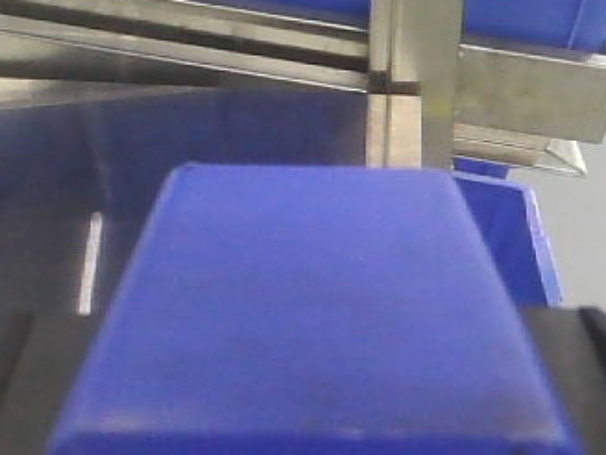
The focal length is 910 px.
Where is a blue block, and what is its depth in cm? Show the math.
Location: (313, 411)
Edges: (78, 381), (547, 381)
Size in the image = 547 - 78 = 469 px
True size ≈ 3.8 cm
Distance from the camera = focal length * true size / size in the image = 910 * 3.8 / 469 = 7.4 cm
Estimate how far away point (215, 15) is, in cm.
70.8
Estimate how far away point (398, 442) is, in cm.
6.9
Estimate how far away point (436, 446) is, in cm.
6.9
